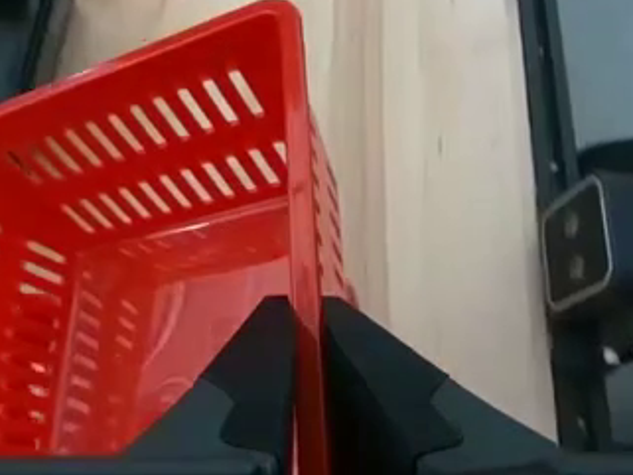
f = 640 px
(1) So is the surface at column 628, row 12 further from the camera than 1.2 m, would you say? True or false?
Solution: false
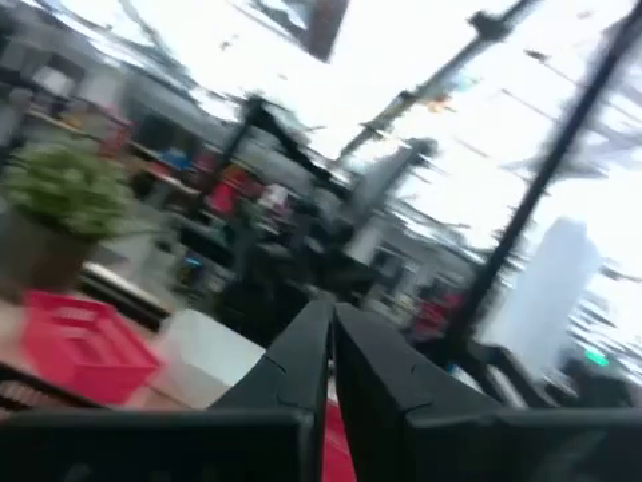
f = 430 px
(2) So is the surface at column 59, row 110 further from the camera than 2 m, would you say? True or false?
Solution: true
